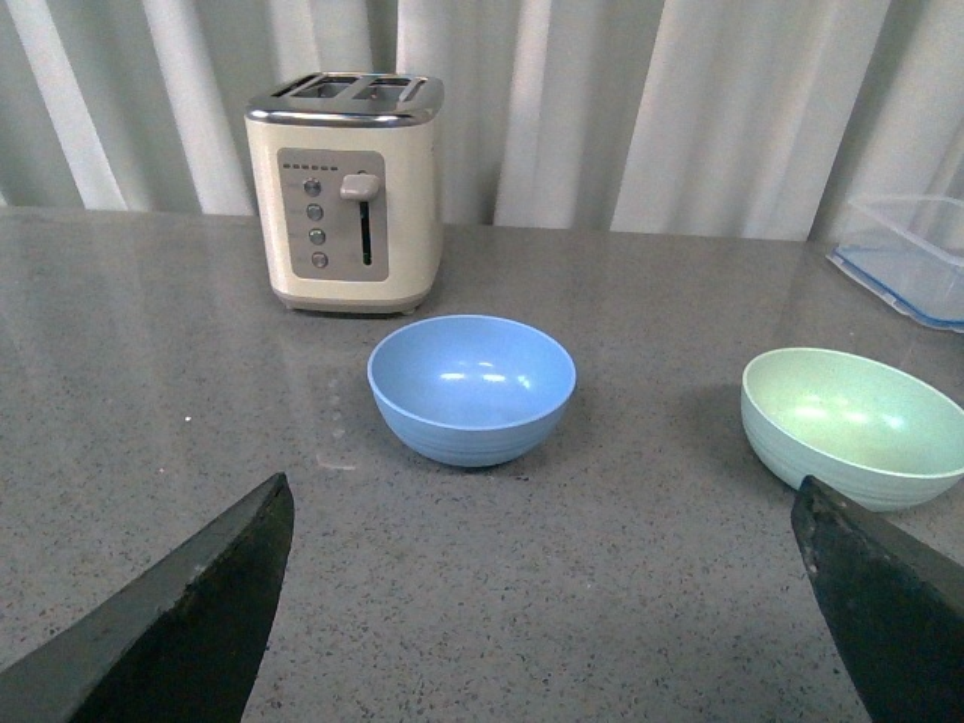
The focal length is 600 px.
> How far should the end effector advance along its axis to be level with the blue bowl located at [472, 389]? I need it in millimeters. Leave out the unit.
299
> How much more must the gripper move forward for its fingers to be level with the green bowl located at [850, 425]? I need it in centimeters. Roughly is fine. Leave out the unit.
26
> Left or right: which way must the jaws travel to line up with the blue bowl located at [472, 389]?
left
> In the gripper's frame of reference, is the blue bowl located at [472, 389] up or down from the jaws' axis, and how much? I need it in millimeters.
down 164
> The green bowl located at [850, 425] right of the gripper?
Yes.
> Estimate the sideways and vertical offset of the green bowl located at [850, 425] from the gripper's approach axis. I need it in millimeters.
right 246, down 170
